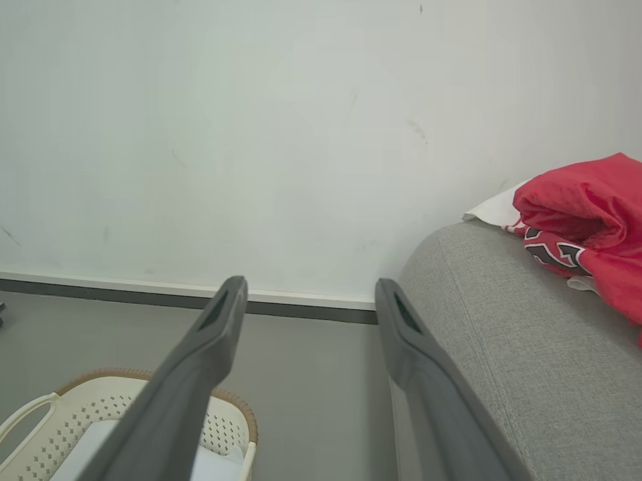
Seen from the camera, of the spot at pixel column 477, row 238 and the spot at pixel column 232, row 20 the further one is the spot at pixel column 232, row 20.
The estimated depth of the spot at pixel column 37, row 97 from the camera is 576 mm.
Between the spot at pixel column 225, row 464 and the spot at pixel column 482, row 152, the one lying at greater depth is the spot at pixel column 482, row 152.
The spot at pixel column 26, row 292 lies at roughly 811 mm from the camera.
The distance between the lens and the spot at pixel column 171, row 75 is 541 mm.
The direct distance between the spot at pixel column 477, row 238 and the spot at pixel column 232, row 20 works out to 471 mm.
